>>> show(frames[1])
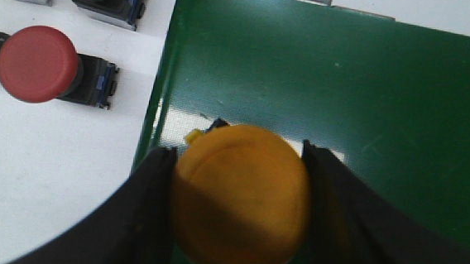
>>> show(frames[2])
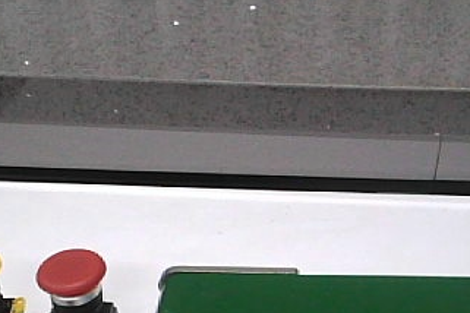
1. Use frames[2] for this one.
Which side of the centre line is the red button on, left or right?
Left
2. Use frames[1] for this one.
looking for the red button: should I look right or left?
Left
